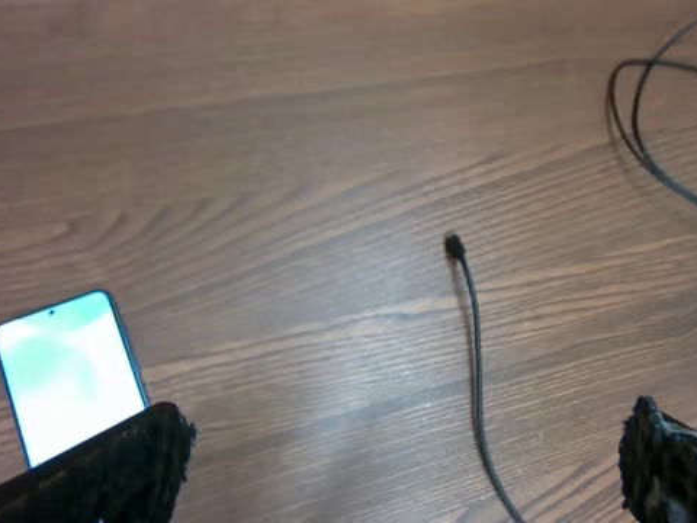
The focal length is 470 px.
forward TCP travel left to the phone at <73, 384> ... 17.6 centimeters
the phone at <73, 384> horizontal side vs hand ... left
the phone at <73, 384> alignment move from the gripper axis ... 22.9 centimeters left and 14.1 centimeters down
